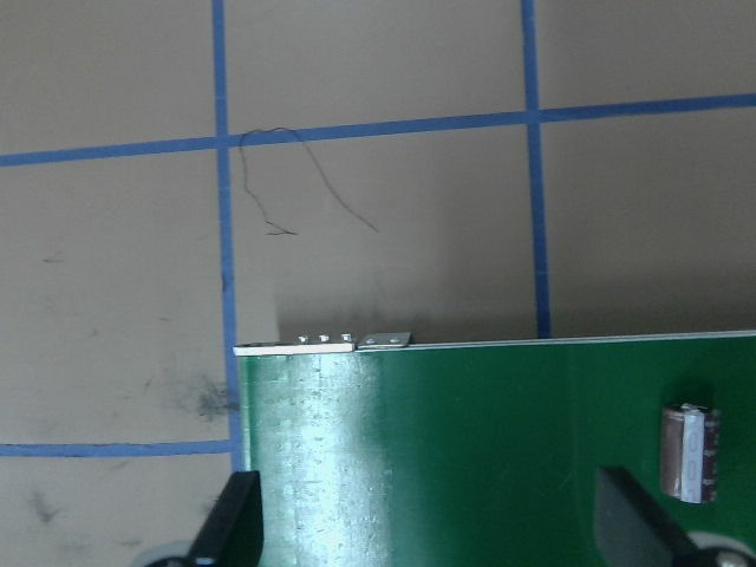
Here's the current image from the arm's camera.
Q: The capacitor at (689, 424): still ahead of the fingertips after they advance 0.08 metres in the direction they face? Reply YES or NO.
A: YES
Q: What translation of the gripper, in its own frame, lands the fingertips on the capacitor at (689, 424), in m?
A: Measured from the fingertips in gripper coordinates, the capacitor at (689, 424) lies 0.173 metres to the right, 0.044 metres down and 0.164 metres forward.
